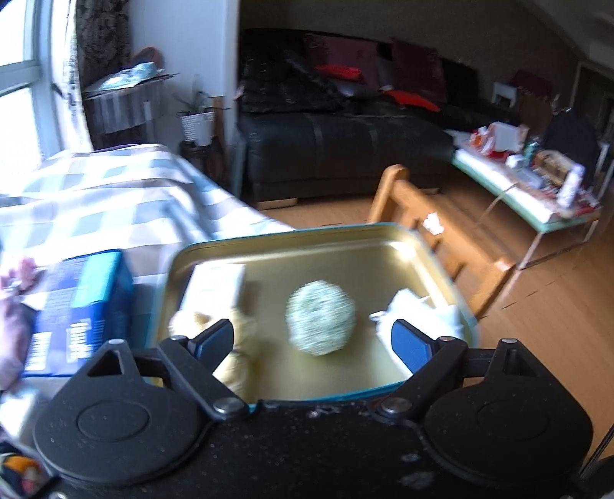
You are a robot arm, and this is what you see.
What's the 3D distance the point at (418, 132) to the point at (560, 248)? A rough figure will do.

They're about 100 centimeters apart.

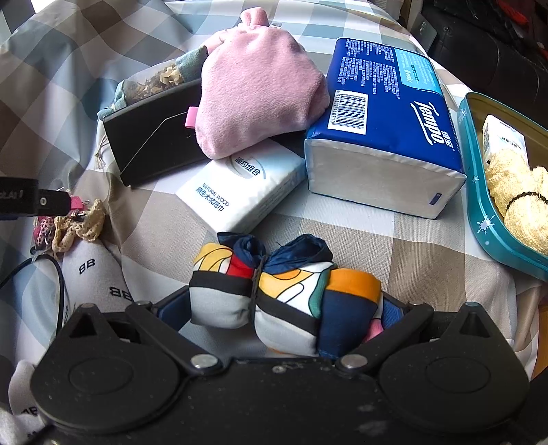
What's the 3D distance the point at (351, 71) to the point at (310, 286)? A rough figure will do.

They're about 15 centimeters apart.

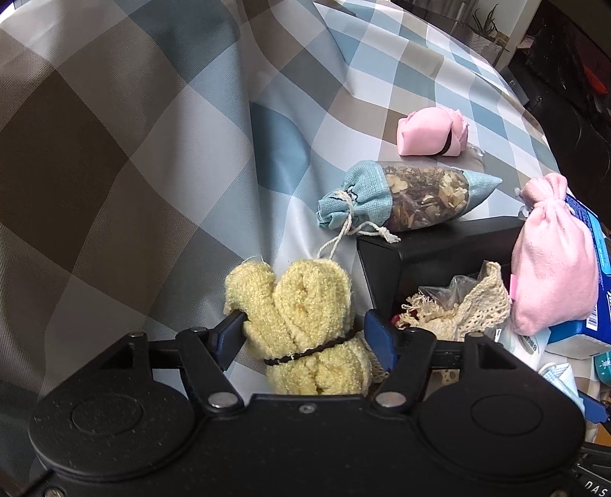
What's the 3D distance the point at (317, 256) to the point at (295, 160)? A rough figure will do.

They're about 7 centimeters apart.

